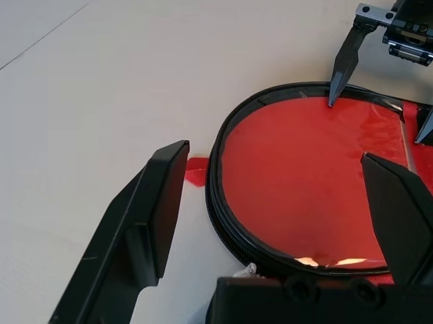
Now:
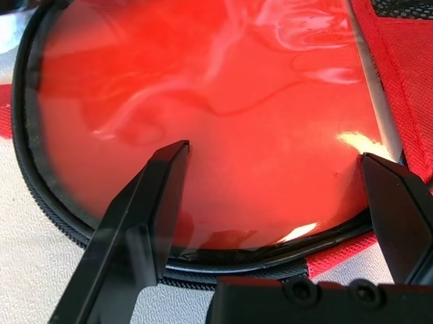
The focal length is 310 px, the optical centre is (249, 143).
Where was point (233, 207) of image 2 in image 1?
[324, 242]
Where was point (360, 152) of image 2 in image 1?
hidden
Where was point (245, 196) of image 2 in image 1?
[332, 237]
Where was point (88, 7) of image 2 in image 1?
[254, 114]
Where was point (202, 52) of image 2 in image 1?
[316, 148]
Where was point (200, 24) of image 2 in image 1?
[317, 131]
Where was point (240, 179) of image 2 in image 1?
[330, 226]
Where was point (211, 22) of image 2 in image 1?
[324, 130]
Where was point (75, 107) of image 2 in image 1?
[240, 168]
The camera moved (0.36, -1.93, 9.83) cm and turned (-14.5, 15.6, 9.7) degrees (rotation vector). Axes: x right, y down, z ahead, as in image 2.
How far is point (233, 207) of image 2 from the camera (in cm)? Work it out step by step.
In image 1: (324, 242)
Lens distortion: small
With the camera's turn undone = (324, 242) rotated by (14.5, -15.6, -9.7) degrees = (245, 153)
Disparity in y = 153 − 207 = -54 px
Pixels from centre = 153 − 143 = 10 px
Depth = (focal length × move down − pixels from centre × move ahead) / disparity = (310 × (-1.93) − 10 × 9.83) / (-54) = (-598.3 − 98.3) / (-54) = -696.6 / (-54) = 12.9 cm
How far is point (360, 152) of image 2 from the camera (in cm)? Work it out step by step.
In image 1: hidden, so can't triangulate
Depth by eye ≈ 13.4 cm
